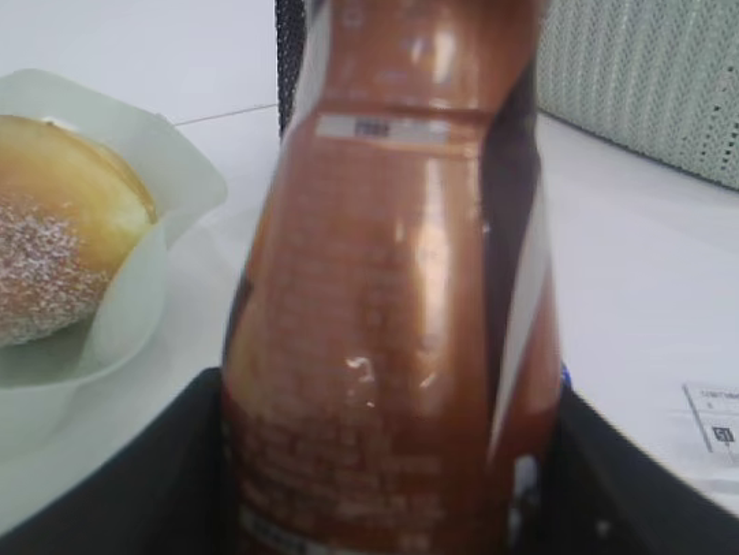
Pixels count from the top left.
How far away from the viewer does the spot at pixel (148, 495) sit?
Its depth is about 0.082 metres.
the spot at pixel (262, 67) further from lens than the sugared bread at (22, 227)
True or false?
True
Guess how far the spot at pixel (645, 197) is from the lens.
It's about 0.317 metres away.
